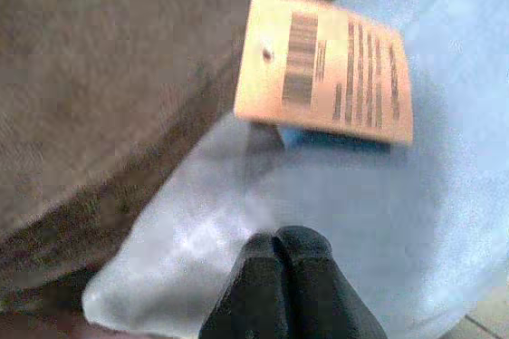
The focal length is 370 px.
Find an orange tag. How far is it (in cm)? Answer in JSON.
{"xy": [324, 69], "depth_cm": 11.6}
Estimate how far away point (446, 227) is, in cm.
12.3
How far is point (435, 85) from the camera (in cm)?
13.2
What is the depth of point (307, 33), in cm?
11.8
